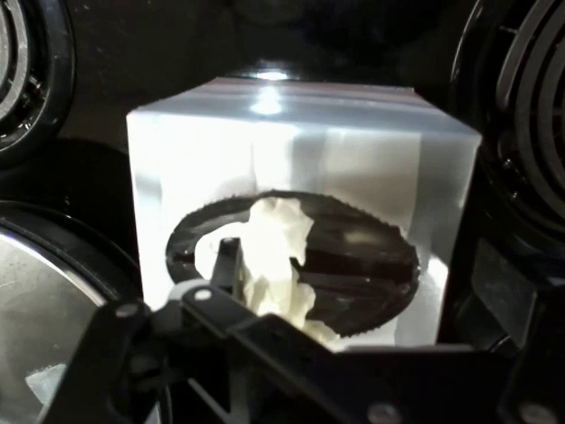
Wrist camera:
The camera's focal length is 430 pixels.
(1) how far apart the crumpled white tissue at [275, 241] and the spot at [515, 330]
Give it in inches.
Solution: That's roughly 3.2 inches.
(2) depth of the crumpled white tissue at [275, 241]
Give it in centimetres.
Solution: It's roughly 14.9 centimetres from the lens.
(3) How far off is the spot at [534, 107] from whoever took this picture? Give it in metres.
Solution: Roughly 0.251 metres.
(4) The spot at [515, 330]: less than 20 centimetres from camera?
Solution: Yes.
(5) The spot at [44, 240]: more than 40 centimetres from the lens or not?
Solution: No.
